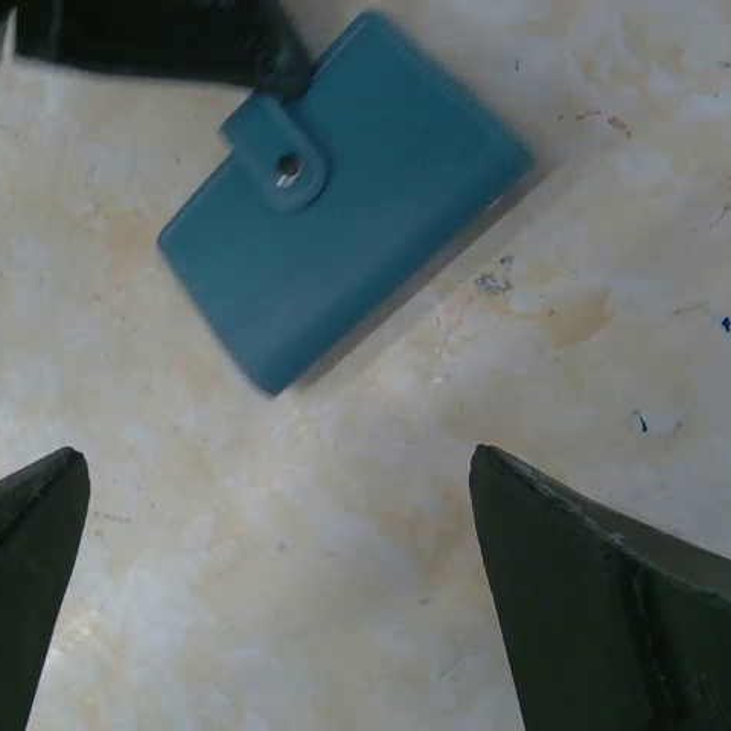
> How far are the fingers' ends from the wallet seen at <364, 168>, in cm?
~9.5 cm
